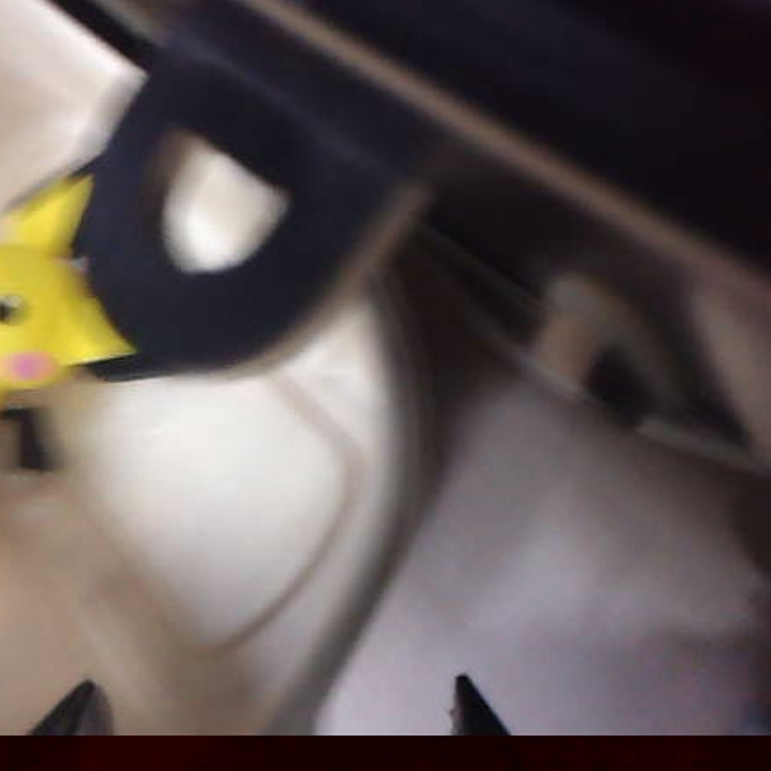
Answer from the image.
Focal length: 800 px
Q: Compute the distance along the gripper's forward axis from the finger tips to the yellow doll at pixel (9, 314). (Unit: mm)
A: 86 mm
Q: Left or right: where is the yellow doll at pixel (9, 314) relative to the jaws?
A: Left
